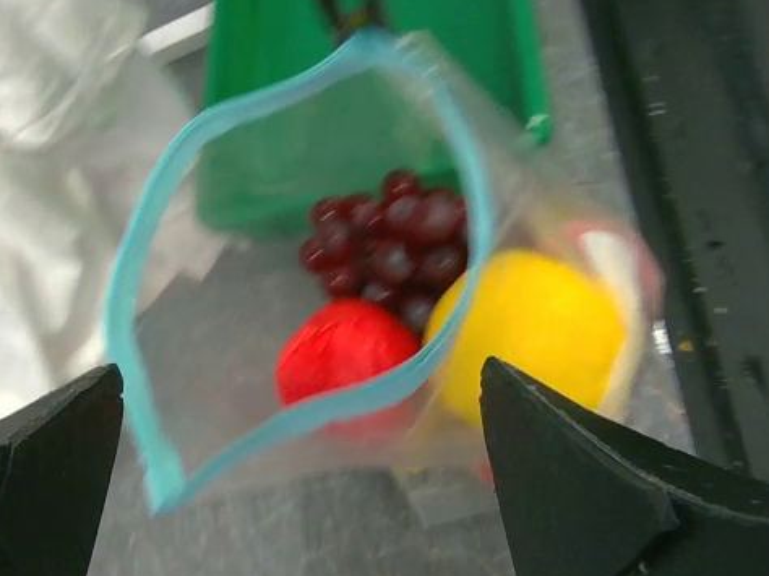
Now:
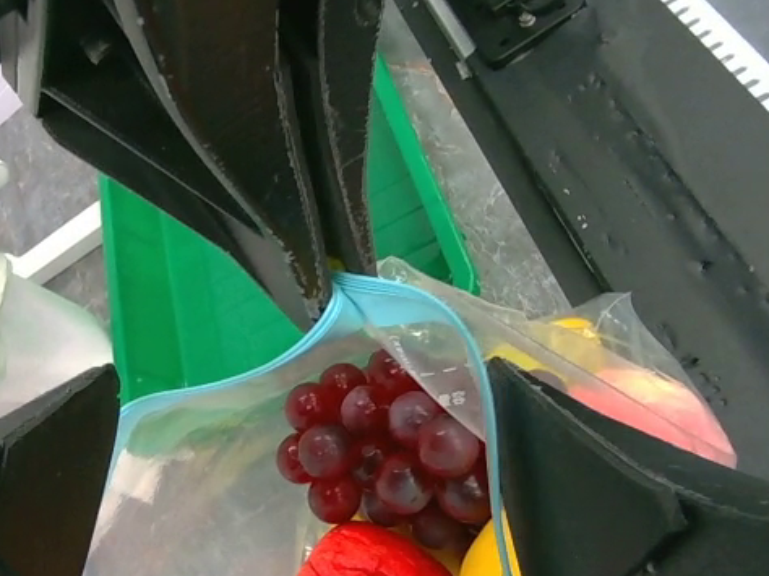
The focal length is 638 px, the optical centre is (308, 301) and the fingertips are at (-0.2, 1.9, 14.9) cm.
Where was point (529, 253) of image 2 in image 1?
[598, 128]
